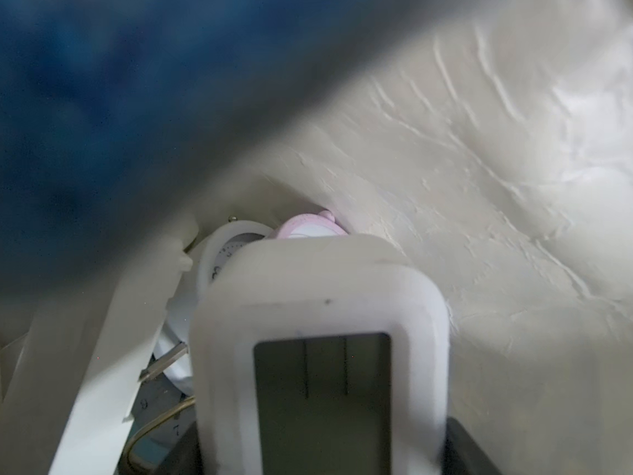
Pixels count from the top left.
> Determine how far the end effector tips are from the white digital alarm clock at 320,305.
4.2 centimetres
